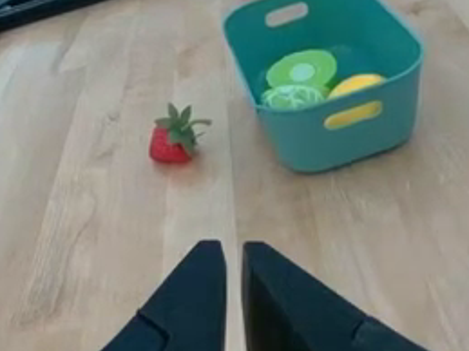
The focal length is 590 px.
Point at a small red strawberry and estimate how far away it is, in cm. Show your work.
Position in the image: (174, 136)
Edge pixels: (163, 162), (190, 107)
Apparent span = √((190 − 163)² + (162 − 107)²) = 61 px
Physical span ≈ 4.3 cm
Depth = focal length × physical span / apparent span = 590 × 4.3 / 61 = 41.6 cm
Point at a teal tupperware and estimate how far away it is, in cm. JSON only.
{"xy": [348, 26], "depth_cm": 43.3}
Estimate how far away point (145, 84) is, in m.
0.525
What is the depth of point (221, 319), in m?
0.076
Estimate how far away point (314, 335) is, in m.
0.070
